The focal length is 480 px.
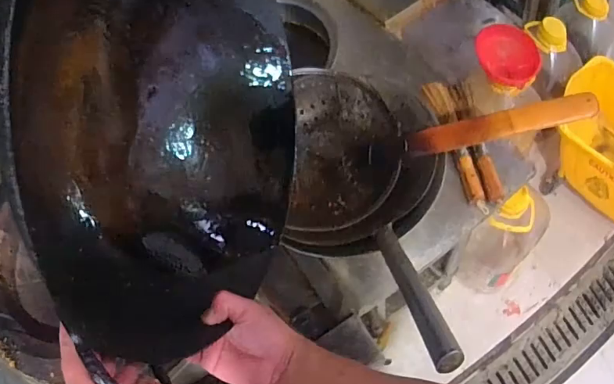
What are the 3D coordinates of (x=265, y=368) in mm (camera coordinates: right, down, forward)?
(-34, 168, 437)

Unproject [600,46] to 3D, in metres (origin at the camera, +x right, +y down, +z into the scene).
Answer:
(1.000, -0.467, 1.321)

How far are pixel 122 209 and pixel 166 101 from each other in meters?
0.12

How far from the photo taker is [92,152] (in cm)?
36.7

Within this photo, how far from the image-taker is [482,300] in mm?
1410

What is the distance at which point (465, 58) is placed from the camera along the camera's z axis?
4.980 feet

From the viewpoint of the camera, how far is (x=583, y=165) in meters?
1.24

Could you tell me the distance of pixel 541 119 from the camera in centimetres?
56.7

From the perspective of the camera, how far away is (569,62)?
4.301ft

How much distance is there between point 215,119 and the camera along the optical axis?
46.6cm

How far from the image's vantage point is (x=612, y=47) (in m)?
1.33

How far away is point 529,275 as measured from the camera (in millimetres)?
1394

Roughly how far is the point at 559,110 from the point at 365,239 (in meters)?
0.31

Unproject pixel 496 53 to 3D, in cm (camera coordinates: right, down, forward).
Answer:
(52.0, -35.9, 117.4)
